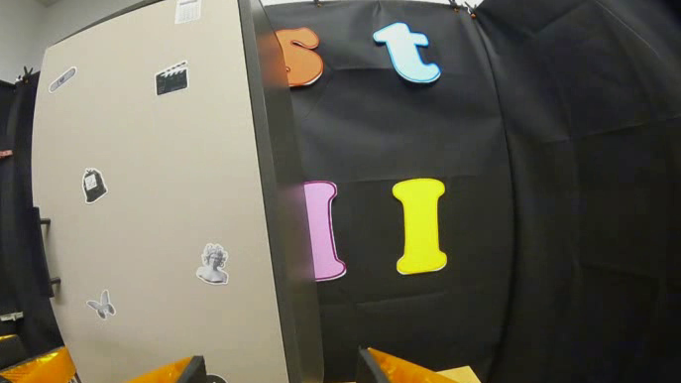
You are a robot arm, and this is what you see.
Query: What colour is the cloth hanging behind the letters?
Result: Black
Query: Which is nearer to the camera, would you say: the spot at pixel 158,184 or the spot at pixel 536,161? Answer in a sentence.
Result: The nearer to the camera, of the spot at pixel 158,184 and the spot at pixel 536,161, is the spot at pixel 158,184.
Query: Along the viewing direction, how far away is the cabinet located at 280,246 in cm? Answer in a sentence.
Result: The camera sees the cabinet located at 280,246 at a depth of 29.0 cm.
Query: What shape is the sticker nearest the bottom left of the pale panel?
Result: It is shaped like a butterfly with its wings spread.
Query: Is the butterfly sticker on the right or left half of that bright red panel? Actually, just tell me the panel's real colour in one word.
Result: Beige
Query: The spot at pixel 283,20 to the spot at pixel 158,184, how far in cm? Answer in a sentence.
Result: distance from the spot at pixel 283,20 to the spot at pixel 158,184 is roughly 60.1 cm
